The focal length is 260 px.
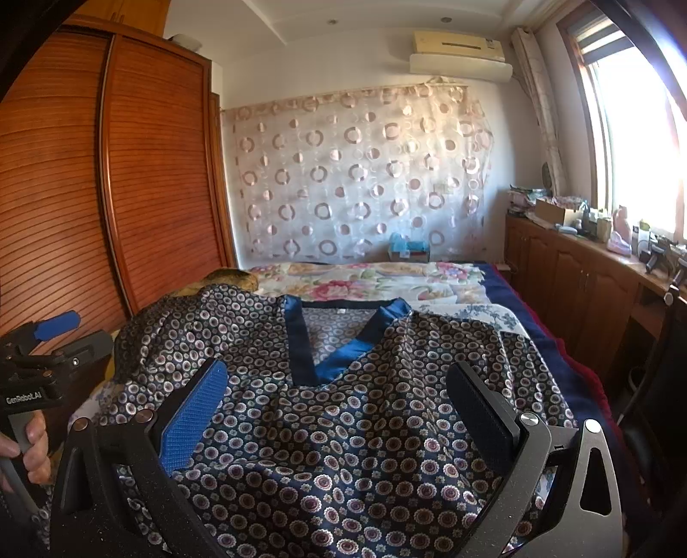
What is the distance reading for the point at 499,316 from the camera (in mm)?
403

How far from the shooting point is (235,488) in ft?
0.541

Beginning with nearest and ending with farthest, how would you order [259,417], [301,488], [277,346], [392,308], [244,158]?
[301,488], [259,417], [277,346], [392,308], [244,158]

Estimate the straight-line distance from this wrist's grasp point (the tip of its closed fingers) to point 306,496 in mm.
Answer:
124

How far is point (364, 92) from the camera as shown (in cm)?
171.6

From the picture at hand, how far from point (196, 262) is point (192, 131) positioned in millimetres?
686

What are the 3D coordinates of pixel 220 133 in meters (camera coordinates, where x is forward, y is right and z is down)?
(1.982, -1.084, -1.405)

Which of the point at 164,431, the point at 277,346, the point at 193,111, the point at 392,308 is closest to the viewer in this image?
the point at 164,431

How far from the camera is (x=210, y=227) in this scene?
128.7 cm

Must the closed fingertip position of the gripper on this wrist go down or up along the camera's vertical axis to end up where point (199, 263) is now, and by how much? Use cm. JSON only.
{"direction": "up", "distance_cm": 14.3}

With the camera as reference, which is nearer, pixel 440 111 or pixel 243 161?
pixel 440 111

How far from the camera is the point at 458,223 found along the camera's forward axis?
1.968 metres

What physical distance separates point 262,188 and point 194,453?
7.447 ft

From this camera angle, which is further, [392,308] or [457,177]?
[457,177]

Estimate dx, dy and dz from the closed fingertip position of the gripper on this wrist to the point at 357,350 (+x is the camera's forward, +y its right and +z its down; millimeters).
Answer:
(238, 27, 56)

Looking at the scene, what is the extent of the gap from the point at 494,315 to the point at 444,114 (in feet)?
6.469

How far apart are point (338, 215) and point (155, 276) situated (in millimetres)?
1557

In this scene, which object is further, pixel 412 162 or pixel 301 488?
pixel 412 162

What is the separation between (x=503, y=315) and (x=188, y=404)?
1.561ft

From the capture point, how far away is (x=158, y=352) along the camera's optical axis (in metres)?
0.309

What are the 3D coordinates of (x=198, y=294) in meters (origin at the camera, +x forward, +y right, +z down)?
(0.433, -0.253, 0.018)

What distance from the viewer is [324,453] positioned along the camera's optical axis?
0.630 ft

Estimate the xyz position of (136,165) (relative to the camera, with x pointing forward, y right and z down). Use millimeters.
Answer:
(740, -794, -471)

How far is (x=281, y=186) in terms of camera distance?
2.130m

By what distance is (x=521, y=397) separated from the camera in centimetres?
23.0

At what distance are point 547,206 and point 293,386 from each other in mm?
1865

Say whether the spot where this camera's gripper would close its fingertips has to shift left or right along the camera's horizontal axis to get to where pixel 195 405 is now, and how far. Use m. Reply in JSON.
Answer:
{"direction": "left", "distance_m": 0.052}
